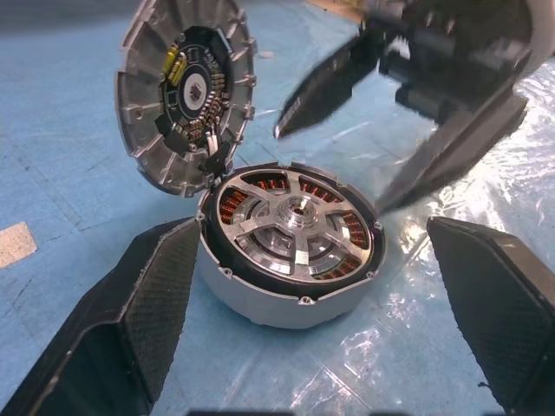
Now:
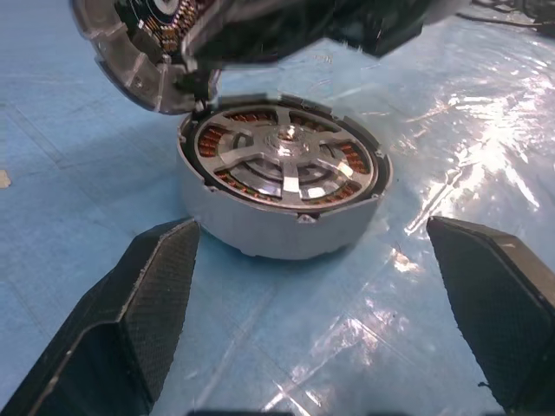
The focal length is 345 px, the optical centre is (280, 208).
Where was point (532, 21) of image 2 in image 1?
hidden
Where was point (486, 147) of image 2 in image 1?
[471, 188]
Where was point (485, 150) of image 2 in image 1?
[470, 191]
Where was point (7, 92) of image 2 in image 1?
[30, 152]
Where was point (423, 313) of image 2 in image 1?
[394, 366]
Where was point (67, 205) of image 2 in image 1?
[85, 270]
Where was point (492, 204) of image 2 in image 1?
hidden
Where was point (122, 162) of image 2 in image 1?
[132, 223]
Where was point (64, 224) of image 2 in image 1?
[83, 289]
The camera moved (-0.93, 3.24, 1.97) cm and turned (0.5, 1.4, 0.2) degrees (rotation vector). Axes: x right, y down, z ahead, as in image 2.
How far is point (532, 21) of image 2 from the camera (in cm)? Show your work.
In image 1: hidden, so can't triangulate
Depth ≈ 63.4 cm
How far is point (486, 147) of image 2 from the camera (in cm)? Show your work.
In image 1: (471, 188)
Lens distortion: small
With the camera's turn undone = (471, 188) rotated by (-0.5, -1.4, -0.2) degrees = (460, 191)
Shift in y = 191 − 147 = 44 px
Pixels from centre = 191 − 208 = -17 px
Depth = (focal length × move down − pixels from centre × move ahead) ÷ shift = (345 × 3.24 − (-17) × 1.97) ÷ 44 = (1117.8 − (-33.49)) ÷ 44 = 1151.29 ÷ 44 = 26.2 cm
